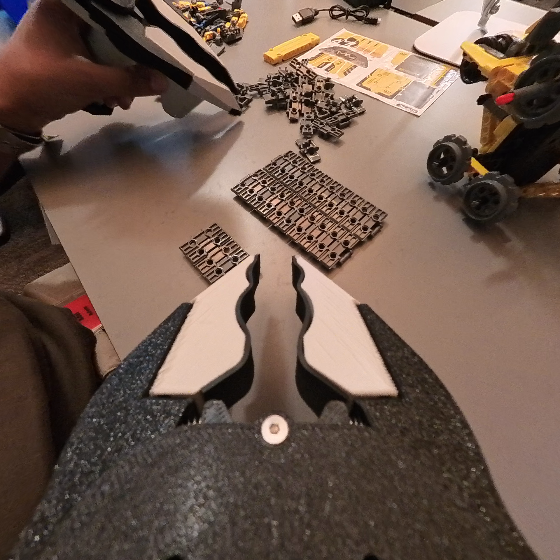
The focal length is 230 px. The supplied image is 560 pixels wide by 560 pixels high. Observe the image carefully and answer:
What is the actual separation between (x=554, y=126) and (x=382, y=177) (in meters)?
0.111

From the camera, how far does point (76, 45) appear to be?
0.190 meters

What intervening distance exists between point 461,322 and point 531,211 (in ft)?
0.451

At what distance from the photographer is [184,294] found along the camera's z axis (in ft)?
0.595

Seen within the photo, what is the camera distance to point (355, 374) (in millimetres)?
68

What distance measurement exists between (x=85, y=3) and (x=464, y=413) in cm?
37.1

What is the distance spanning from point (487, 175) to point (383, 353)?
19.5cm

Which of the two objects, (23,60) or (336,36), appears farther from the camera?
(336,36)

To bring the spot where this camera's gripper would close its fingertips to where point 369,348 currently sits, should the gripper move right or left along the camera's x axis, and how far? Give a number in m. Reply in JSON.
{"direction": "right", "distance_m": 0.029}

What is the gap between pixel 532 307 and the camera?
0.562 ft

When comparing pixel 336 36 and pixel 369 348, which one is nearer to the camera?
pixel 369 348

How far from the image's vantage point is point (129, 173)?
9.40 inches

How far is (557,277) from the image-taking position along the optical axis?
18.1 cm

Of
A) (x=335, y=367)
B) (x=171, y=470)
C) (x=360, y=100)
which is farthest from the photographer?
(x=360, y=100)

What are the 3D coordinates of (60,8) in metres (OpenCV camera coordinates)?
(-0.165, -0.203, 0.176)

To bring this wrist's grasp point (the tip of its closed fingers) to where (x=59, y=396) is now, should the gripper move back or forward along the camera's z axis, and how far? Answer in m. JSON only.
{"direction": "forward", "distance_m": 0.032}

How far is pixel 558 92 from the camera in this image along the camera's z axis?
135 millimetres

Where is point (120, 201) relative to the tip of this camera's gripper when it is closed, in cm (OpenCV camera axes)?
(-15.2, -6.0, 7.0)

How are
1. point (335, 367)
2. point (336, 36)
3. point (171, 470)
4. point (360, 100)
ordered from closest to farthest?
1. point (171, 470)
2. point (335, 367)
3. point (360, 100)
4. point (336, 36)

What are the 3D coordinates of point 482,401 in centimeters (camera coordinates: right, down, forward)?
(12.6, 7.6, 14.6)

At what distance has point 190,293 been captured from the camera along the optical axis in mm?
182

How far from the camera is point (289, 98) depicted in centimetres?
27.4

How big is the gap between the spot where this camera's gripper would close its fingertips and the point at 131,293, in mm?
122

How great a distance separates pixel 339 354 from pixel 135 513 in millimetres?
57

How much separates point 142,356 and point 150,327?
0.111 metres

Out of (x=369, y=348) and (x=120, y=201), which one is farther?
(x=120, y=201)

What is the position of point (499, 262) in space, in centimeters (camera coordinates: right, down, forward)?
(17.5, -1.4, 18.8)
